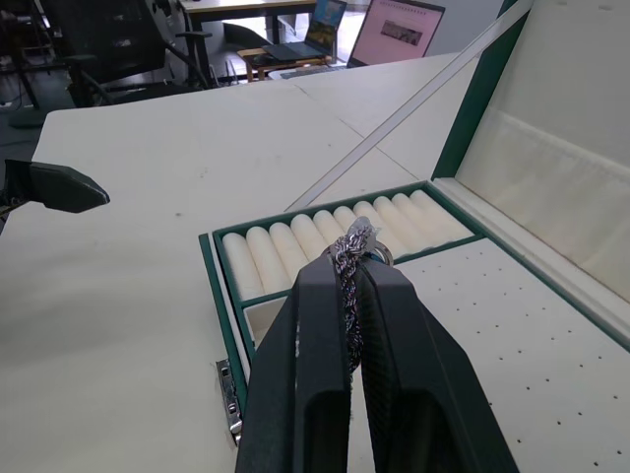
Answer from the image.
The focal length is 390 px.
Q: Could you estimate how far the point at (507,135) is from the camera (cm)? Leave out the unit.
A: 25.0
Q: How far is the point at (345,339) away from the point at (571,60) (cm)? Leave out the unit.
A: 23.4
Q: Depth-wise, which is further back, the point at (410,14) or the point at (598,279)?
A: point at (410,14)
